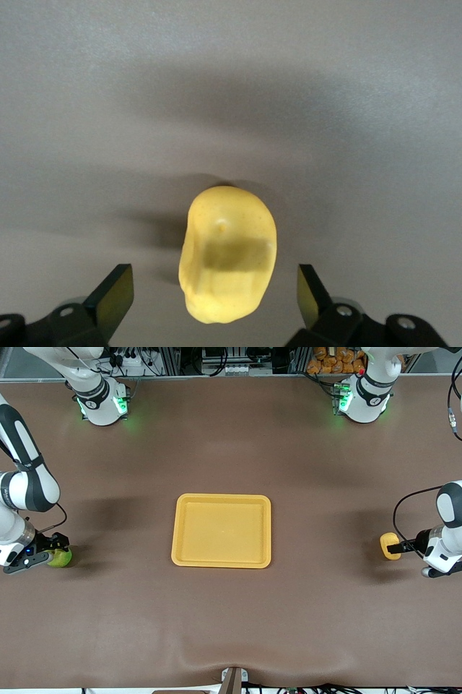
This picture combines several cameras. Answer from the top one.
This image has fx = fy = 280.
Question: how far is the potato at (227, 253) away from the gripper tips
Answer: 3.5 cm

